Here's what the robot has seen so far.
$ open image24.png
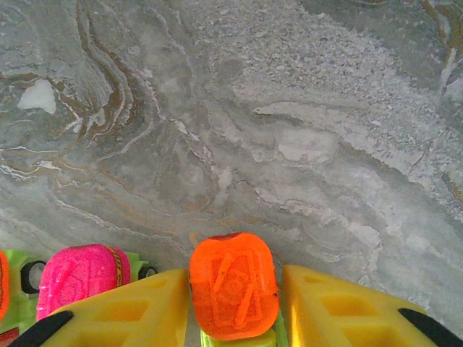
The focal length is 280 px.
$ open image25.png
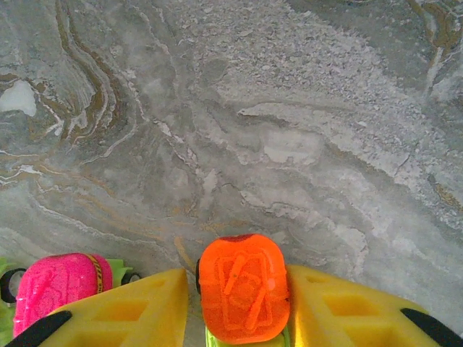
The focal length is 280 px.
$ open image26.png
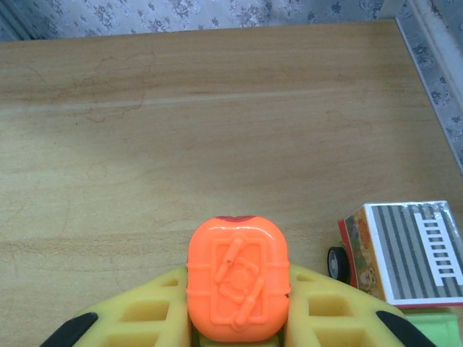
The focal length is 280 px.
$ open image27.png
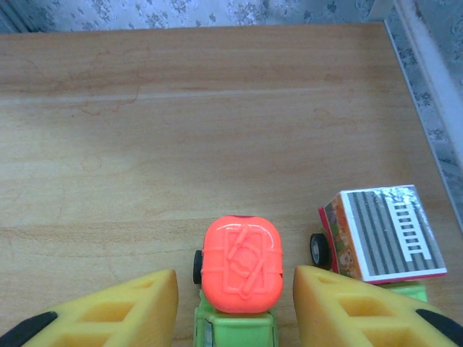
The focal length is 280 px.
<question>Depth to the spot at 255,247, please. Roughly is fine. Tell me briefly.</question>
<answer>The spot at 255,247 sits about 9 centimeters away.</answer>
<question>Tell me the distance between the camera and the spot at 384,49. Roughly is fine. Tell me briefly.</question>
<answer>Close to 17 centimeters.</answer>
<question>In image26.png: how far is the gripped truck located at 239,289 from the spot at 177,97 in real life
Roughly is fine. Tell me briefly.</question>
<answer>Estimated: 11 centimeters.</answer>
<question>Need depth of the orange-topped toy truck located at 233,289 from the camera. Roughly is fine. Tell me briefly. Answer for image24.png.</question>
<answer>8 centimeters from the camera.</answer>
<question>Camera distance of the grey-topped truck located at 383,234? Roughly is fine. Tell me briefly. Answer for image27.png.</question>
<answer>I'd say 9 centimeters.</answer>
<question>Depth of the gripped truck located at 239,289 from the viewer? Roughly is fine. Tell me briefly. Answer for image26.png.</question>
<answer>Somewhere near 6 centimeters.</answer>
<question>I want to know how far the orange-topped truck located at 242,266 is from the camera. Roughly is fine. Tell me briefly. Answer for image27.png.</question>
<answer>Somewhere near 8 centimeters.</answer>
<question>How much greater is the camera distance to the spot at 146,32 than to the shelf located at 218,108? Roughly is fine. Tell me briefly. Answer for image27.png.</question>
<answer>Just about 2 centimeters.</answer>
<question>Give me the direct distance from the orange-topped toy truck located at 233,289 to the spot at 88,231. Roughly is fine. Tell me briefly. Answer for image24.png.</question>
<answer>The distance is about 8 centimeters.</answer>
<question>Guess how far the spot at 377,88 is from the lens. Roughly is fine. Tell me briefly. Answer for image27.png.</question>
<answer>It's about 16 centimeters away.</answer>
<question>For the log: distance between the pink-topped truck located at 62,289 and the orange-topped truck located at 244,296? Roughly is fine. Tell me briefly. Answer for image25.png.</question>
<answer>I'd say 5 centimeters.</answer>
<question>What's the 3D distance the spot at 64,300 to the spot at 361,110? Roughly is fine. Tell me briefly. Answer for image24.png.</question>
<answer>~13 centimeters</answer>
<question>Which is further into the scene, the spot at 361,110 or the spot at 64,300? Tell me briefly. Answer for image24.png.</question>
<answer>The more distant is the spot at 361,110.</answer>
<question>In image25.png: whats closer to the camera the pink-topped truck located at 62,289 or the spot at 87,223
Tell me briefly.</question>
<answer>The pink-topped truck located at 62,289 is closer.</answer>
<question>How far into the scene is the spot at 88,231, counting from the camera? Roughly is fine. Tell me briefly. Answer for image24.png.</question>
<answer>Approximately 12 centimeters.</answer>
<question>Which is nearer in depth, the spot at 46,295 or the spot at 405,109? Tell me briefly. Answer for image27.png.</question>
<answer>Should be the spot at 46,295.</answer>
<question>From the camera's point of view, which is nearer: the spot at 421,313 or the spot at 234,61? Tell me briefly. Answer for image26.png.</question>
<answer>The spot at 421,313, I think.</answer>
